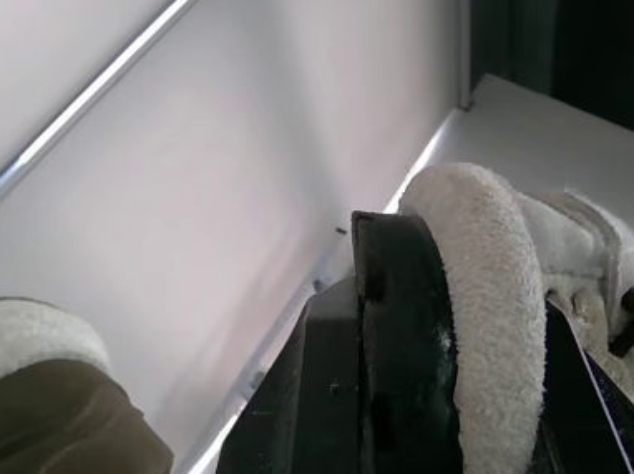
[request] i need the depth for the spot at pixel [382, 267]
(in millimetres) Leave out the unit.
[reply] 76
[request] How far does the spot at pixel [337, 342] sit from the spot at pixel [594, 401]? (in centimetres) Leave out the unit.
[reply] 2.7
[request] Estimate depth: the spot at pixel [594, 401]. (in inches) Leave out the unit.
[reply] 2.5
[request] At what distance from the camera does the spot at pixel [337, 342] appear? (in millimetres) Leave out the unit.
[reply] 72
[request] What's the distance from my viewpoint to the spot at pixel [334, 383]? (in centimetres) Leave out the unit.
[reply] 6.6
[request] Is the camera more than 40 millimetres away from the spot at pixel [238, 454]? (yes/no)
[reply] yes
